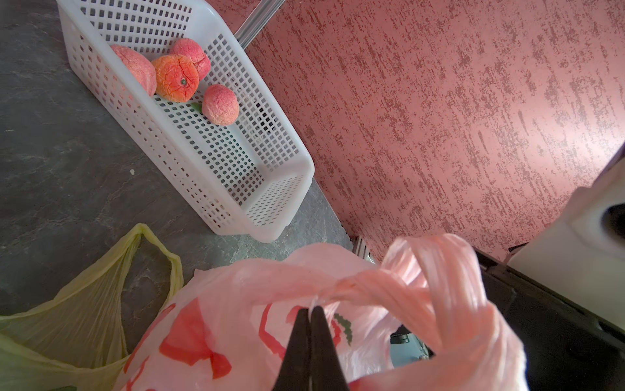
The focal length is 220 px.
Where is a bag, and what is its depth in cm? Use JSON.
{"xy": [62, 341], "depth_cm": 17.9}
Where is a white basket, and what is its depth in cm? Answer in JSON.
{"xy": [239, 170], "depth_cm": 43.3}
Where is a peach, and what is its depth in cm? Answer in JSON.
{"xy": [176, 72], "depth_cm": 32.6}
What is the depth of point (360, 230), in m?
0.797
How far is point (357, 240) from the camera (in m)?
0.775
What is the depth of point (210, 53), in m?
0.420
